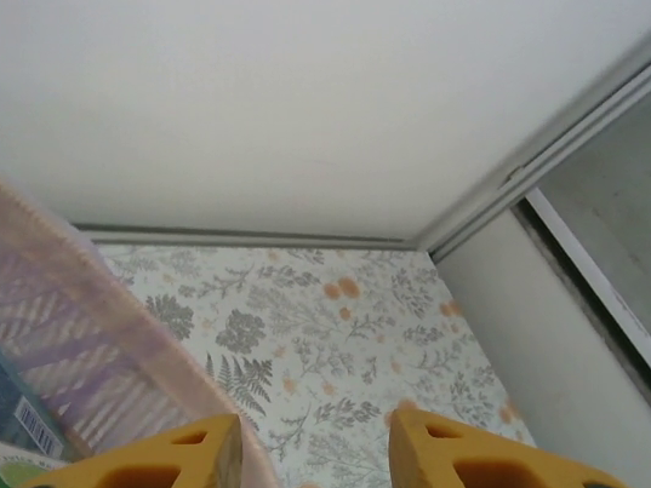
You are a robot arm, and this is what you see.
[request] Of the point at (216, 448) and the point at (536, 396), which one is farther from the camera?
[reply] point at (536, 396)
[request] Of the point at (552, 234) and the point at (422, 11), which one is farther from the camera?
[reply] point at (552, 234)
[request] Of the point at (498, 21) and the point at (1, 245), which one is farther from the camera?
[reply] point at (498, 21)
